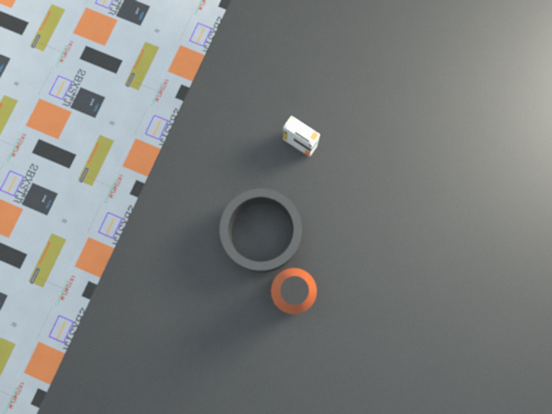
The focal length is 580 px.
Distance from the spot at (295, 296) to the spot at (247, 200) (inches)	5.5
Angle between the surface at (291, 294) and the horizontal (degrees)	0
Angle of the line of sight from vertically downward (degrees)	9
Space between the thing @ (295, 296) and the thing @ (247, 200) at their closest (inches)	0.3
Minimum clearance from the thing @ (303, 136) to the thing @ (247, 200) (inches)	2.6
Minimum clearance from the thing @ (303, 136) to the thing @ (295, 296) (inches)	5.8
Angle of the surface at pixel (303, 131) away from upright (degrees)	90
